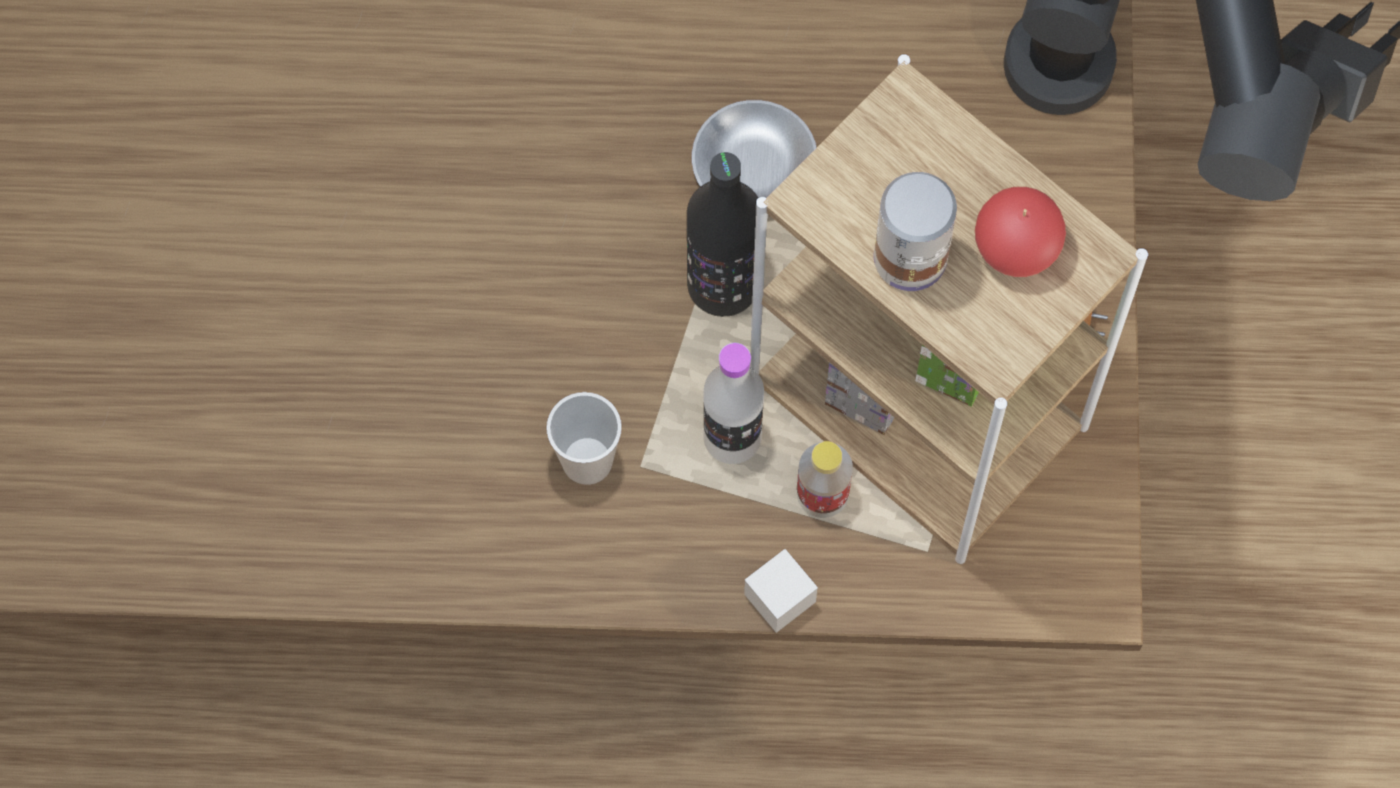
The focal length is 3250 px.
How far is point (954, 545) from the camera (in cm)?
329.0
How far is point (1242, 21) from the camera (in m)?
2.924
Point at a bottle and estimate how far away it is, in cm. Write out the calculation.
Location: (722, 240)
Edges: (687, 232), (754, 236)
Size in pixels = √((754 - 687)² + (236 - 232)²) = 67 px
Actual size ≈ 6.6 cm
Depth = focal length × actual size / size in pixels = 3250 × 6.6 / 67 = 320.1 cm
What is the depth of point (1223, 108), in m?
2.947
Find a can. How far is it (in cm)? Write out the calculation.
Location: (914, 231)
Edges: (877, 225), (951, 237)
Size in pixels = √((951 - 877)² + (237 - 225)²) = 75 px
Actual size ≈ 6.5 cm
Depth = focal length × actual size / size in pixels = 3250 × 6.5 / 75 = 281.7 cm
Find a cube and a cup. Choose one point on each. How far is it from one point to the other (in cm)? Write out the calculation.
Cube: pixel (780, 590), depth ≈ 323.9 cm
Cup: pixel (584, 436), depth ≈ 333.9 cm
Offset across the image ≈ 25.0 cm
Depth offset = 333.9 - 323.9 = 10.0 cm
Straight-line distance = √(offset across the image² + depth offset²) = √(25.0² + 10.0²) = 26.9 cm
